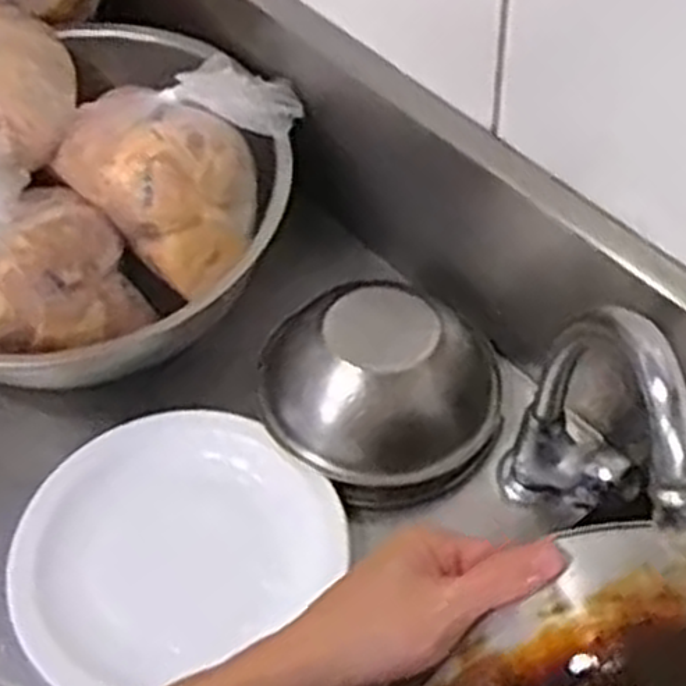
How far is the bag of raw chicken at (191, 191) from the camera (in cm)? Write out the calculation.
Edges: (289, 83), (130, 244)
Physical size: about 14.8 cm
Size in pixels = sqrt((289 - 130)^2 + (244 - 83)^2) = 226 px
Focal length: about 1070 px
Distance from the camera = focal length * physical size / size in pixels = 1070 * 14.8 / 226 = 70.1 cm
